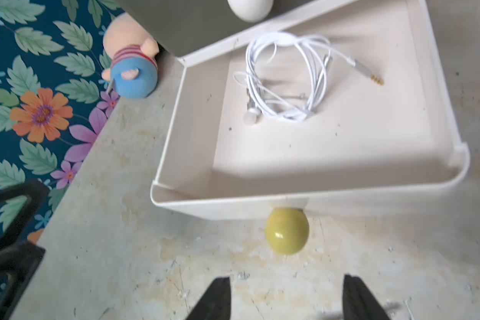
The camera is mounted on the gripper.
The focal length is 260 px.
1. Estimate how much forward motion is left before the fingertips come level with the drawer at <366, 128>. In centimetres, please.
11cm
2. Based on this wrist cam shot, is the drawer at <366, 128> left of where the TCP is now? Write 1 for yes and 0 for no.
0
